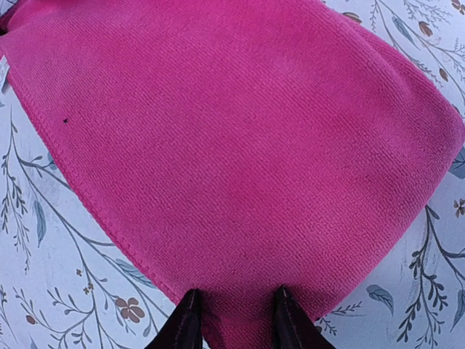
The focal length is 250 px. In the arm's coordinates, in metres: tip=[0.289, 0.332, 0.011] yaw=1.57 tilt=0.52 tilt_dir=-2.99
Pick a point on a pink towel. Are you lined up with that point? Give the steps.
Pink towel: pixel (254, 145)
Spot straight below the gripper: (237, 299)
Gap right in the picture ≈ 0.008 m
Gap up in the picture ≈ 0.062 m
Picture right, in the arm's axes = (cos(yaw), sin(yaw)) = (cos(1.57), sin(1.57)) = (0.001, 1.000)
Picture up, in the arm's axes = (-sin(yaw), cos(yaw)) = (-1.000, 0.001)
Move = gap right * picture right + gap up * picture up = 0.008 * (0.001, 1.000) + 0.062 * (-1.000, 0.001) = (-0.062, 0.008) m
New position = tip + move = (0.289, 0.332) + (-0.062, 0.008) = (0.227, 0.340) m
Distance to move = sqrt((-0.062)^2 + 0.008^2) = 0.063 m
Lined up (within 0.02 m)? 0.063 >= 0.02, so no
